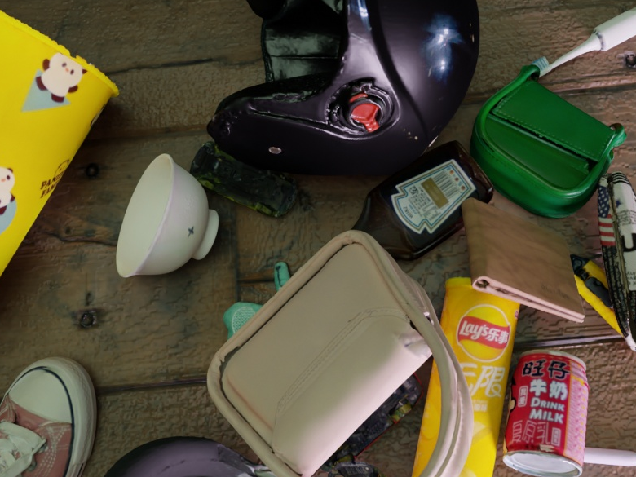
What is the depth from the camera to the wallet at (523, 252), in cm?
66.4
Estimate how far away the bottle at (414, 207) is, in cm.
70.8
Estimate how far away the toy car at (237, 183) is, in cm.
72.9
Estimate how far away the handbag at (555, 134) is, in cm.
71.6
